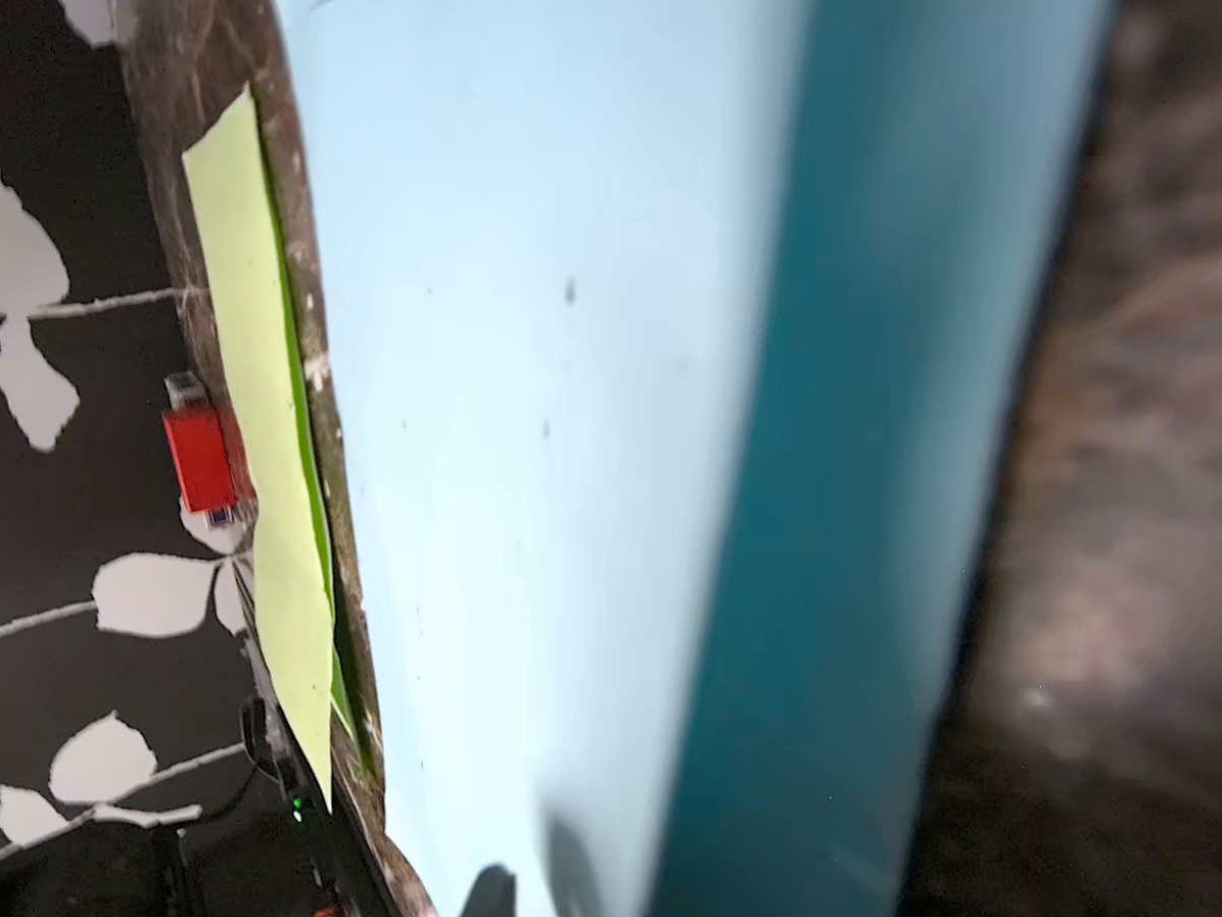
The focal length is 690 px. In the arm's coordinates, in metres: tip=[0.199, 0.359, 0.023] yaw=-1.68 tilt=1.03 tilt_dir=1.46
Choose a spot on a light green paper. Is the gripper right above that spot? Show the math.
Light green paper: pixel (299, 665)
Where the gripper would land: (609, 848)
Offset right in the picture ~ -0.179 m
Offset up in the picture ~ -0.090 m (measured in the arm's xy plane; from this camera angle, the point appears above the landing spot)
Picture right, in the arm's axes = (cos(yaw), sin(yaw)) = (cos(-1.68), sin(-1.68)) = (-0.109, -0.994)
Picture up, in the arm's axes = (-sin(yaw), cos(yaw)) = (0.994, -0.109)
Move = offset right * picture right + offset up * picture up = -0.179 * (-0.109, -0.994) + (-0.090) * (0.994, -0.109) = (-0.070, 0.188) m
New position = tip + move = (0.199, 0.359) + (-0.070, 0.188) = (0.129, 0.547) m
Distance to move = sqrt((-0.070)**2 + 0.188**2) = 0.201 m
Lined up (within 0.02 m)? 0.201 >= 0.02, so no
